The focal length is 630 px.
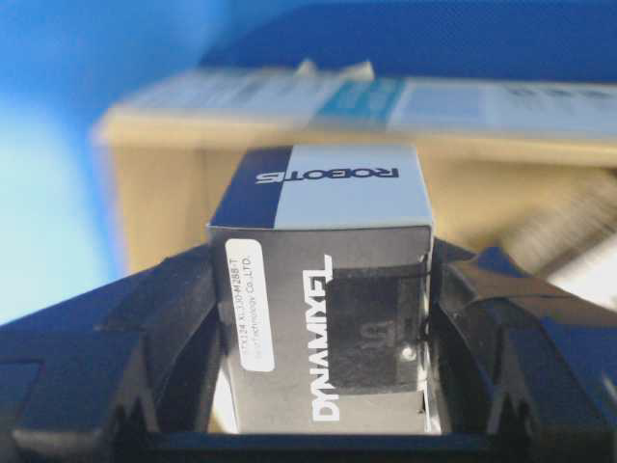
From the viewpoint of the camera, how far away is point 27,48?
0.896ft

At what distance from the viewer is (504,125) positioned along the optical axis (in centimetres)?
17.9

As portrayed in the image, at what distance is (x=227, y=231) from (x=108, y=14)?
0.17 m

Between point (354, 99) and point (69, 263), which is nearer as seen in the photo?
point (354, 99)

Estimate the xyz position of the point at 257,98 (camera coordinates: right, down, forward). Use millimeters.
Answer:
(-15, -47, 208)

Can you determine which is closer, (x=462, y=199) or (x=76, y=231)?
(x=462, y=199)

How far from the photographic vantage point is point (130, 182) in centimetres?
21.7

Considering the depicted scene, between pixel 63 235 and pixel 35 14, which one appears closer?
pixel 35 14

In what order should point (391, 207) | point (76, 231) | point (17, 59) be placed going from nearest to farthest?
point (391, 207)
point (17, 59)
point (76, 231)

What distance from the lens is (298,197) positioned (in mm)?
140

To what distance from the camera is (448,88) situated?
8.89 inches

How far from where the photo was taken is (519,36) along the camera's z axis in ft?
0.74

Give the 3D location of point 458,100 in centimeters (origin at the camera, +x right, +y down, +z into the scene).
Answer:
(5.1, -4.6, 20.6)

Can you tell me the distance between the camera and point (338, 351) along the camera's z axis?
5.49 inches

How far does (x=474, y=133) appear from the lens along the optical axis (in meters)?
0.18

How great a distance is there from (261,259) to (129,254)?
10.9 cm

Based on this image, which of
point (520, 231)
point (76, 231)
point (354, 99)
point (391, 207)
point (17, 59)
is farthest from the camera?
point (76, 231)

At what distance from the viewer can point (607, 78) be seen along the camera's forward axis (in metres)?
0.23

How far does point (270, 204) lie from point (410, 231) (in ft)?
0.10

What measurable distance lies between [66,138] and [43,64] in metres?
0.03

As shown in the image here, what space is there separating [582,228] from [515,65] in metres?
0.07

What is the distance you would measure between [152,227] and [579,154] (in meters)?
0.15

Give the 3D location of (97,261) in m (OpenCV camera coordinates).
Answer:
(-0.104, 0.011, 0.316)
